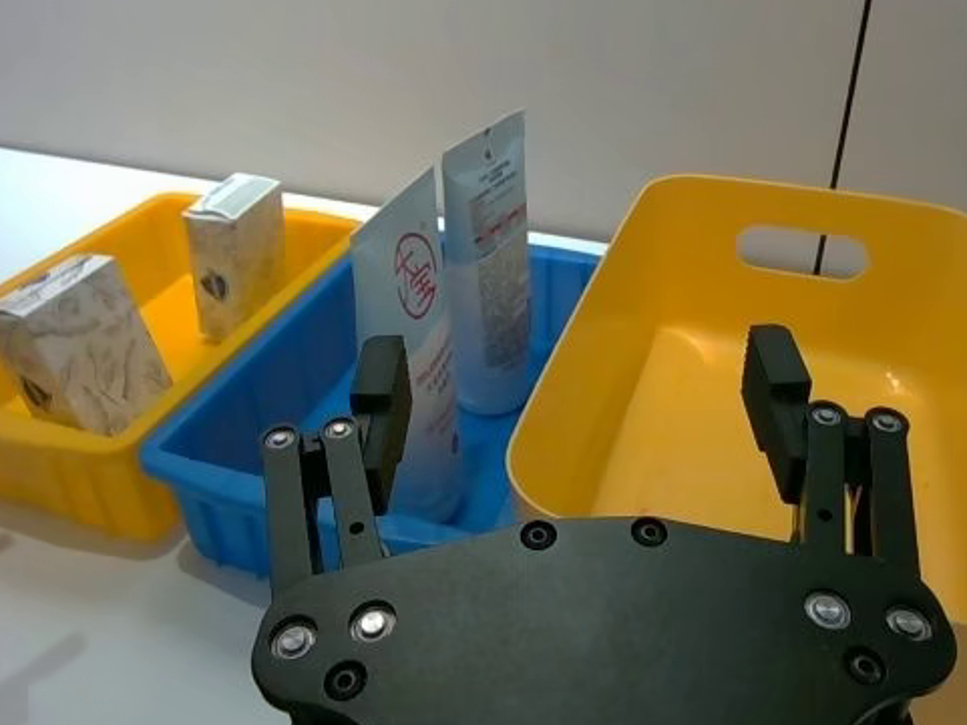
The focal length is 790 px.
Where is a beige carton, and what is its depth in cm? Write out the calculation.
Location: (232, 250)
Edges: (189, 262), (283, 254)
Size in the image = √((283 - 189)² + (262 - 254)²) = 94 px
Actual size ≈ 6.1 cm
Distance = focal length × actual size / size in the image = 790 × 6.1 / 94 = 51.3 cm
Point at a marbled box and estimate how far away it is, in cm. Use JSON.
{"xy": [75, 344], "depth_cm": 39.3}
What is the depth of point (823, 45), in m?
0.562
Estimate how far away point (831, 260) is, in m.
0.643
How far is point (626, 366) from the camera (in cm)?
48.4
